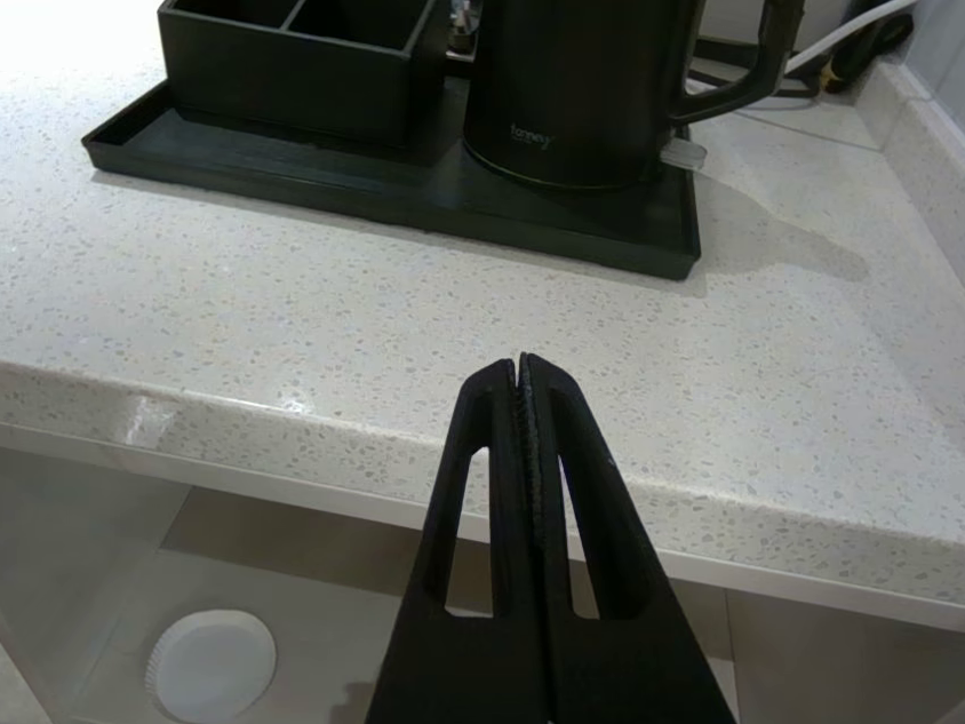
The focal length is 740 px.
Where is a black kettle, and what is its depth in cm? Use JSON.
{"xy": [579, 104], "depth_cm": 42.1}
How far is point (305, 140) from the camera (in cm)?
47.1
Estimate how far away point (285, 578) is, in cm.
70.7
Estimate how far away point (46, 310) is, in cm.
32.1
